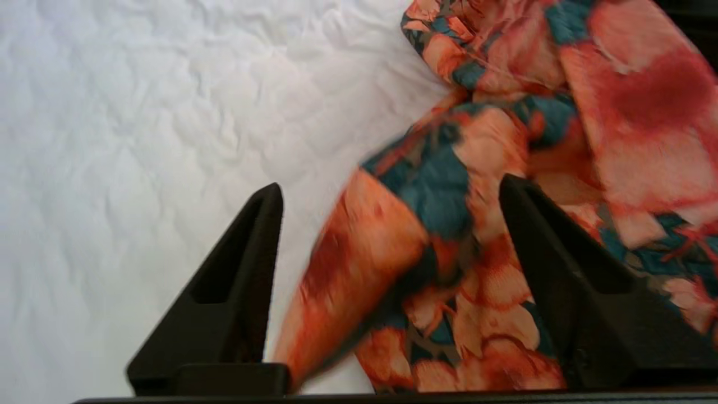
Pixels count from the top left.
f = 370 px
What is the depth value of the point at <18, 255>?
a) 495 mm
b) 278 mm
a
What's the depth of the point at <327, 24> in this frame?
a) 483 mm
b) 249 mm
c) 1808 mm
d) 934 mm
a
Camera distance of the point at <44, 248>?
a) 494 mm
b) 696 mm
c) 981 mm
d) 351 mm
a
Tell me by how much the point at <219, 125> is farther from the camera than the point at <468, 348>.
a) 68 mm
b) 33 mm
a
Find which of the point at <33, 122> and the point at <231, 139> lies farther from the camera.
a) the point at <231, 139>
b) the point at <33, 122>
b
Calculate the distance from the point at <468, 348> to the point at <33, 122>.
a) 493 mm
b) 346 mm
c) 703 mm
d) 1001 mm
c
